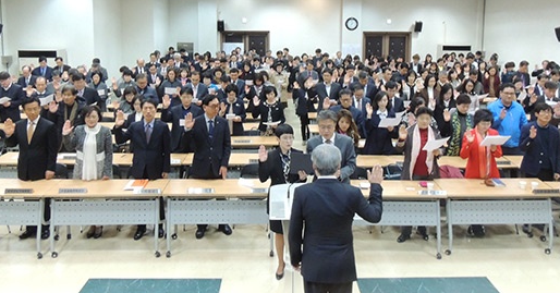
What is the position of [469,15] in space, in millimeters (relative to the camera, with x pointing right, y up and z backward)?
(7656, 5295, -22902)

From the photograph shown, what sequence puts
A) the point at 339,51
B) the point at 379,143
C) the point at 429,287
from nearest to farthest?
1. the point at 429,287
2. the point at 379,143
3. the point at 339,51

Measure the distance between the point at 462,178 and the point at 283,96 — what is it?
8.18 meters

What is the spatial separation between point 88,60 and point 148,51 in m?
2.94

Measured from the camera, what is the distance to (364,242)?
6.40 meters

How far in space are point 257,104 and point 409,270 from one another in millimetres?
4925

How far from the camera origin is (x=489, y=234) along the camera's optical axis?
6668 millimetres

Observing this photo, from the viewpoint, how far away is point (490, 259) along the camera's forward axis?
19.4ft

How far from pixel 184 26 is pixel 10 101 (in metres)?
12.9

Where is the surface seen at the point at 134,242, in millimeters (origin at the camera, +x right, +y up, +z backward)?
(-1645, -1084, -6375)

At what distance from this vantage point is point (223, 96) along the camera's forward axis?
9.77 m

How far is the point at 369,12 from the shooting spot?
22.7 meters

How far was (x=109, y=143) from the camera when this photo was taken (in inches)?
250

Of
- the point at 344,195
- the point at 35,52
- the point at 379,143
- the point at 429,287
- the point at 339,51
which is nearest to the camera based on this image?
the point at 344,195

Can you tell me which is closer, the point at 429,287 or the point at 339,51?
the point at 429,287

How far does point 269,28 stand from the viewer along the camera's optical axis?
22.7 metres

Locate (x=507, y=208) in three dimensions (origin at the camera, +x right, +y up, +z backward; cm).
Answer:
(243, -66, -602)

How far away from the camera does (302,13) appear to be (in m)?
22.7

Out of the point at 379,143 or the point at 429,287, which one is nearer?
the point at 429,287

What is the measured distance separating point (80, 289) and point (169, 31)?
18.1m

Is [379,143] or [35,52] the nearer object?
[379,143]

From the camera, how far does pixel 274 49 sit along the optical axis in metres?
23.0

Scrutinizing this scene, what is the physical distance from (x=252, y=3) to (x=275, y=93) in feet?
46.7
